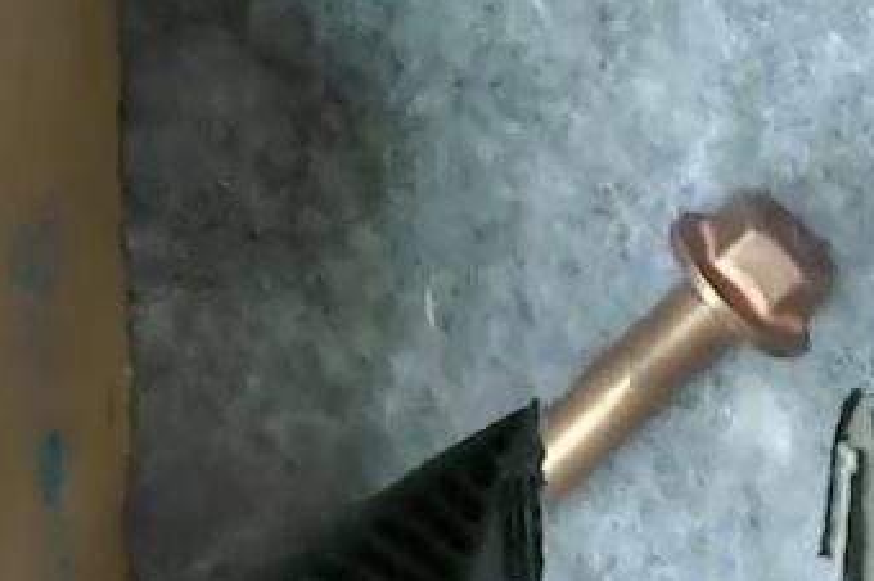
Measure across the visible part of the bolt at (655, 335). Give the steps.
True span ~ 3.7 cm
Edges: (566, 390), (818, 236)
Span in pixels = sqrt((818 - 566)**2 + (390 - 236)**2) = 295 px
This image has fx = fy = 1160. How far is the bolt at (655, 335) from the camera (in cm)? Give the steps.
Distance = focal length * true span / span in pixels = 1160 * 3.7 / 295 = 14.5 cm
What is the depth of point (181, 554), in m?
0.154
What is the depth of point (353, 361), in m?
0.143
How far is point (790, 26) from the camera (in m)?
0.126
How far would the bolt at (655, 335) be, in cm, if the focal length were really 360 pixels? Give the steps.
Distance = focal length * true span / span in pixels = 360 * 3.7 / 295 = 4.5 cm
